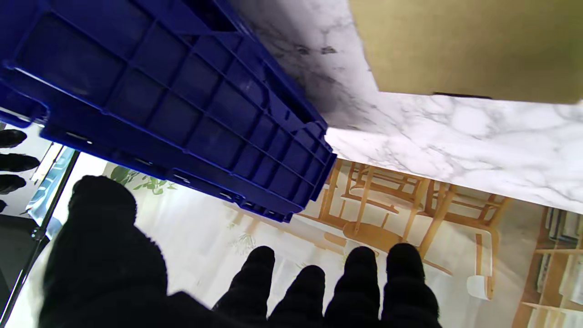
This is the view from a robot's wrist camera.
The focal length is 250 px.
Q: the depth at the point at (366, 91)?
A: approximately 24.1 centimetres
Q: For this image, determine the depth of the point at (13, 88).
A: approximately 11.0 centimetres
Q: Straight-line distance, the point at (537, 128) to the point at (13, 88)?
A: approximately 33.2 centimetres
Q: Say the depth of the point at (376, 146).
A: approximately 35.8 centimetres
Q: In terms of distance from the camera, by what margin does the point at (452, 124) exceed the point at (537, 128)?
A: approximately 4.1 centimetres
